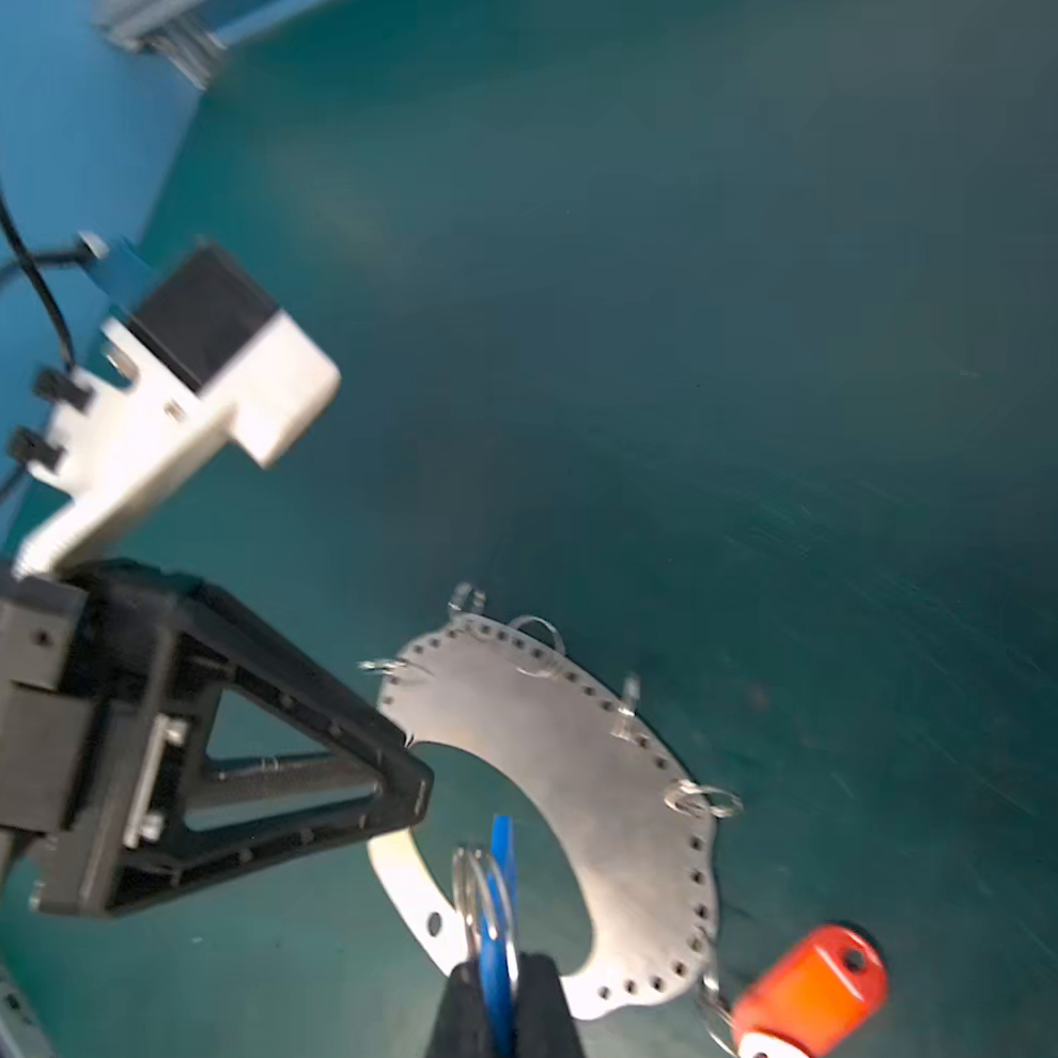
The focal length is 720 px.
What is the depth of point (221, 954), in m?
0.34
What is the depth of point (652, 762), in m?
0.26
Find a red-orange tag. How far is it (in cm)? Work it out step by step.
Position in the image: (809, 1002)
Edges: (771, 1034), (873, 946)
Apparent span = √((873 − 771)² + (1034 − 946)²) = 135 px
Physical span ≈ 3.8 cm
Depth = focal length × physical span ÷ apparent span = 720 × 3.8 ÷ 135 = 20.3 cm
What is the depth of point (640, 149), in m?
0.35
